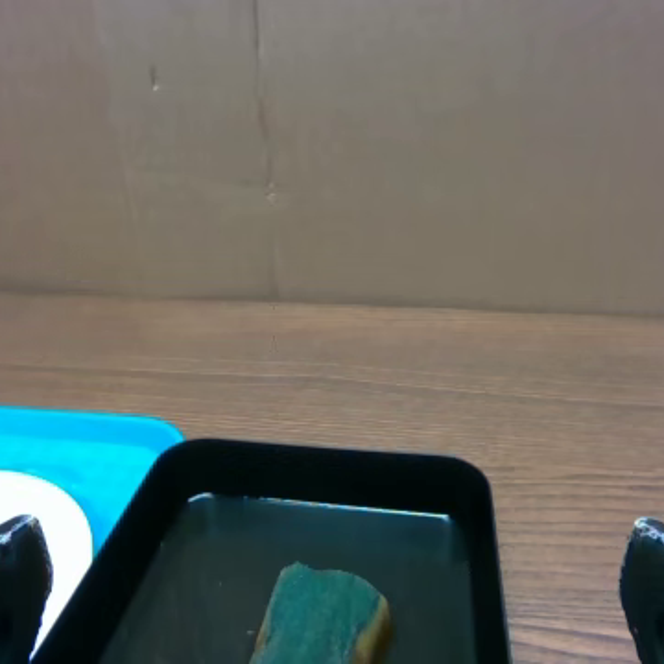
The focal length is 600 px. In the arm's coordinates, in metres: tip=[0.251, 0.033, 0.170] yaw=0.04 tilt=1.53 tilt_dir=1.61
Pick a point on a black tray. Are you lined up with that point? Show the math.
Black tray: pixel (321, 474)
Going straight down, the gripper lands: below the image
Offset right in the image ~ -0.010 m
Offset up in the image ~ 0.206 m
Image right, in the arm's axes = (cos(yaw), sin(yaw)) = (cos(0.04), sin(0.04)) = (0.999, 0.040)
Image up, in the arm's axes = (-sin(yaw), cos(yaw)) = (-0.040, 0.999)
Move = offset right * image right + offset up * image up = -0.010 * (0.999, 0.040) + 0.206 * (-0.040, 0.999) = (-0.018, 0.205) m
Target = tip + move = (0.251, 0.033) + (-0.018, 0.205) = (0.233, 0.238) m
Length of the move = sqrt((-0.018)**2 + 0.205**2) = 0.206 m
Lined up (within 0.02 m)? 0.206 >= 0.02, so no
